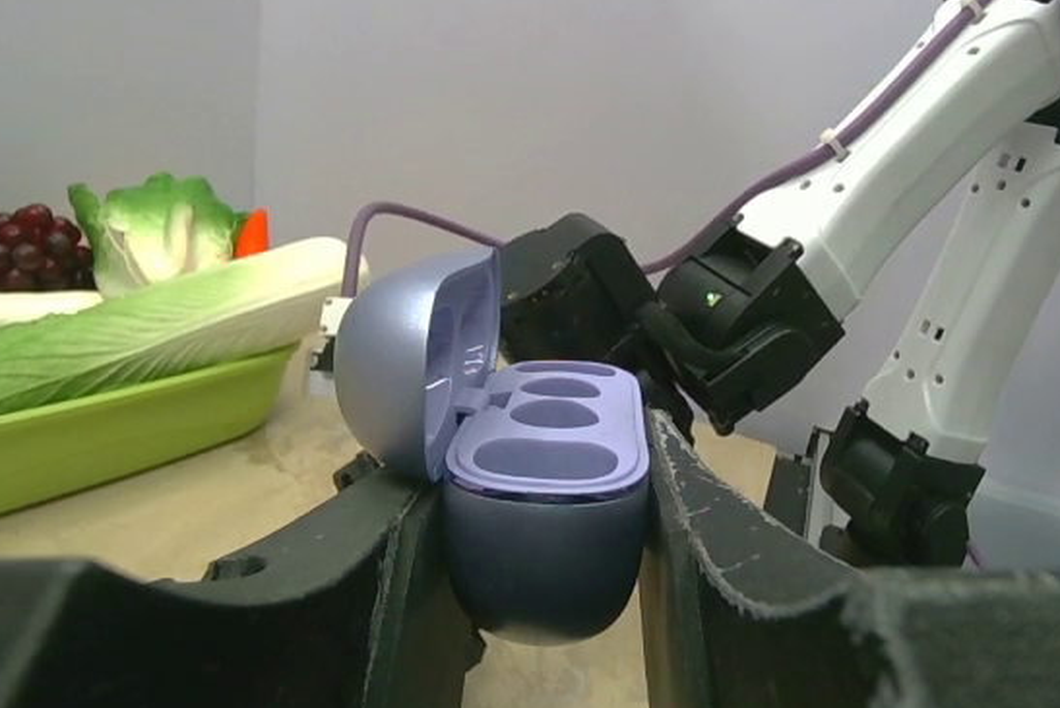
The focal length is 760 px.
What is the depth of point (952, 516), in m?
0.440
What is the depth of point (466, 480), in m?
0.107
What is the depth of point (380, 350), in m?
0.104
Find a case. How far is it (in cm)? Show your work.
Location: (535, 445)
Opposite edges: (406, 268), (623, 608)
Apparent size = sqrt((623 - 406)**2 + (608 - 268)**2) = 403 px
Actual size ~ 5.9 cm
Distance = focal length * actual size / apparent size = 760 * 5.9 / 403 = 11.1 cm
